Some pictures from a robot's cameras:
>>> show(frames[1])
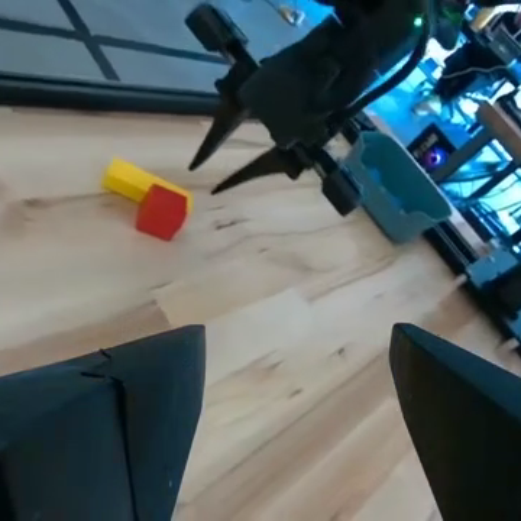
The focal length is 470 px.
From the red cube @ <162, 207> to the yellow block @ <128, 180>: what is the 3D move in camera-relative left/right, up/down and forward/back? 0.031 m left, 0.024 m up, 0.012 m forward
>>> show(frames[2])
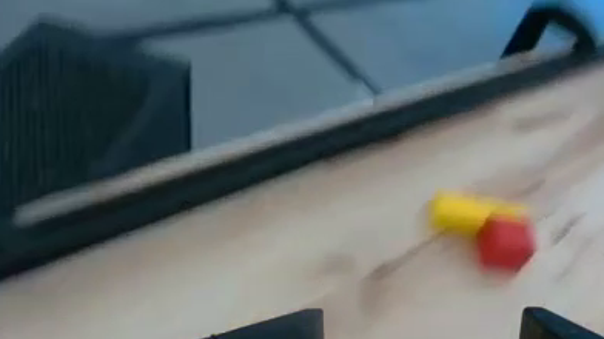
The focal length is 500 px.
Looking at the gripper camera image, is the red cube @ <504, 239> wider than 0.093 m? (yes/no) No
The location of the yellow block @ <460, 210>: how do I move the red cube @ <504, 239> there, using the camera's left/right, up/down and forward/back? 0.027 m left, 0.022 m up, 0.022 m forward
